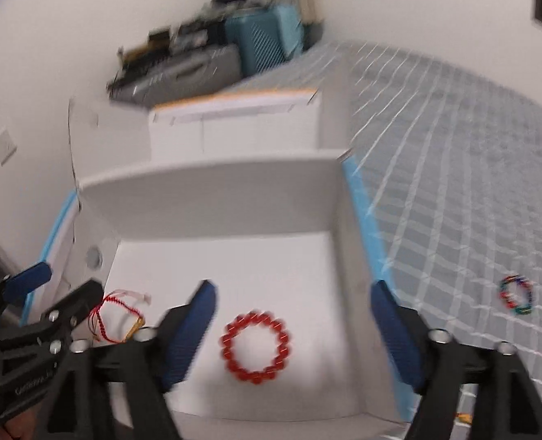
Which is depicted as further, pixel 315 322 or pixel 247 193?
pixel 247 193

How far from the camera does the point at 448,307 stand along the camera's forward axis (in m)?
0.224

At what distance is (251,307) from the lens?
0.869 feet

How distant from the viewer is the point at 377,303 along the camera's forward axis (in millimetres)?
96

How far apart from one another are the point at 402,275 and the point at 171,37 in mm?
968

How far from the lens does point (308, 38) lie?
1.010m

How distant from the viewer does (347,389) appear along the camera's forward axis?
0.193 meters

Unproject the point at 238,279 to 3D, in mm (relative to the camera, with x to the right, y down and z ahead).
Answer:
(-39, 69, 289)

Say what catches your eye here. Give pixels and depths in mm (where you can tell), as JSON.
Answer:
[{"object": "red bead bracelet", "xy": [255, 347]}, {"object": "checked bedspread", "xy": [494, 200], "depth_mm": 326}]

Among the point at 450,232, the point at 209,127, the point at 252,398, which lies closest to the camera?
the point at 252,398

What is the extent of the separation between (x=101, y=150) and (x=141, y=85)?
0.413 m

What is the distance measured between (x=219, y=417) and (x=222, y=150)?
0.422 meters

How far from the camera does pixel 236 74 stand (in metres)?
0.818

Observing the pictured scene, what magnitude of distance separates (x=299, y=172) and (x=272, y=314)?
0.151m

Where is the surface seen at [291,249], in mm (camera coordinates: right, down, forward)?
(25, 37, 307)

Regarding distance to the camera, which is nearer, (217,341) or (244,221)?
(217,341)

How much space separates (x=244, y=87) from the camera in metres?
0.727

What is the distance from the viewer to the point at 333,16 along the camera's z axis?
87.6cm
